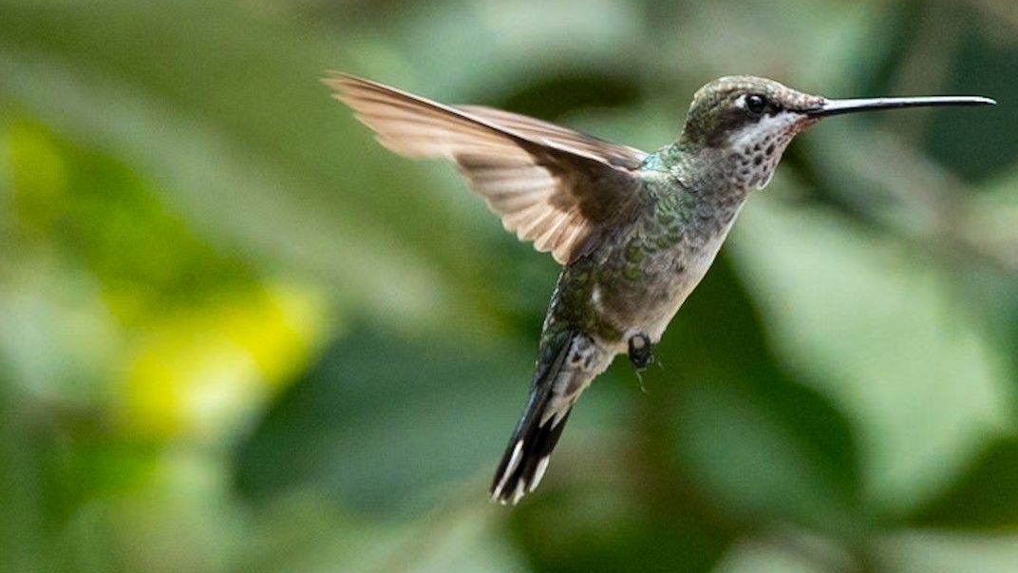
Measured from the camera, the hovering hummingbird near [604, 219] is 466 mm away.
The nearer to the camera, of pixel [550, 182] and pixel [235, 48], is pixel [550, 182].
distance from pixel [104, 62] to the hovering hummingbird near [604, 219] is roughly 246 mm
